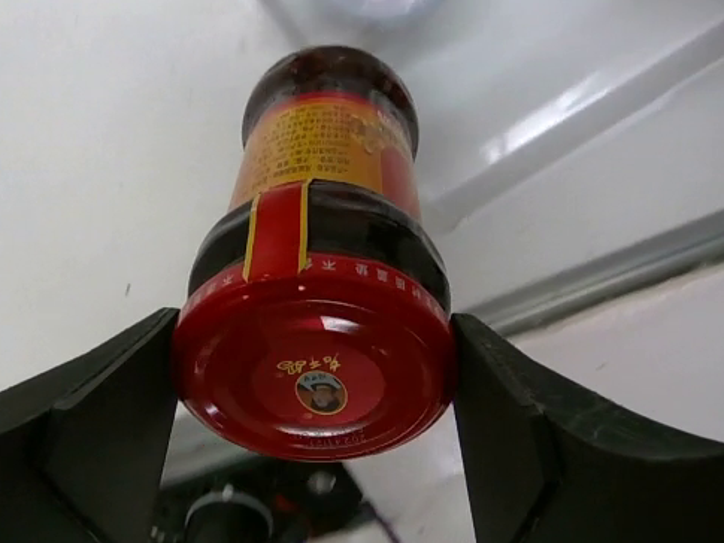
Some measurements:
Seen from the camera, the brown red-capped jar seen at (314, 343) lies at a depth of 0.125 metres.
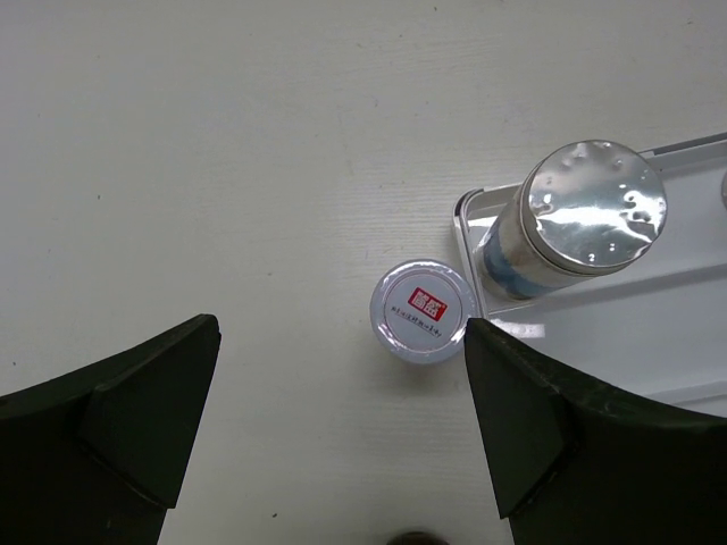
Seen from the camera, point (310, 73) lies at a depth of 0.395 metres.
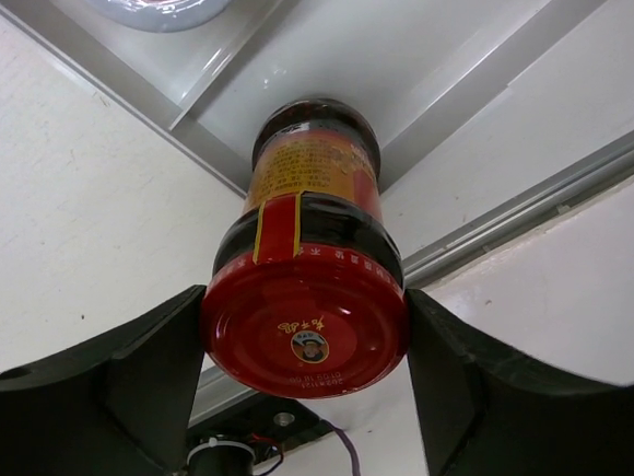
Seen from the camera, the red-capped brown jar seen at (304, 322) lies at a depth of 0.119 metres.
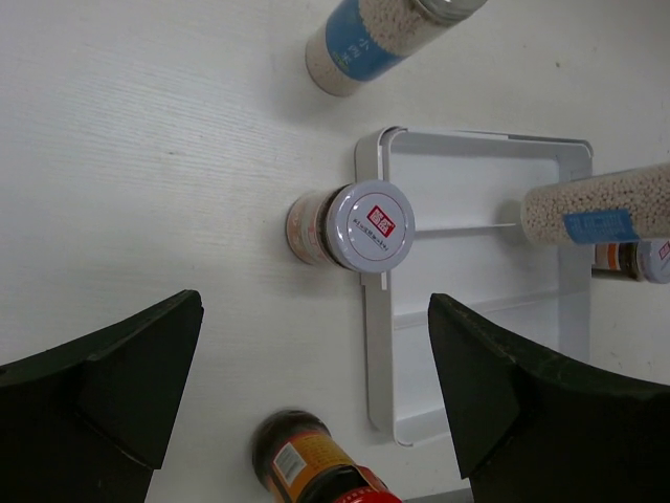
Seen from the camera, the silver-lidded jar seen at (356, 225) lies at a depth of 0.261 metres.
